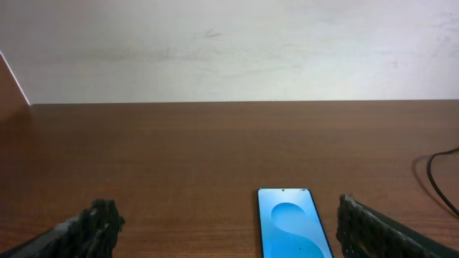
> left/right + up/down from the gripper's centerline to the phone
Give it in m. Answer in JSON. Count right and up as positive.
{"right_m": 0.07, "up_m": -0.16}
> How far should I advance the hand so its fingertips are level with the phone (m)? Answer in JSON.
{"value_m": 0.11}
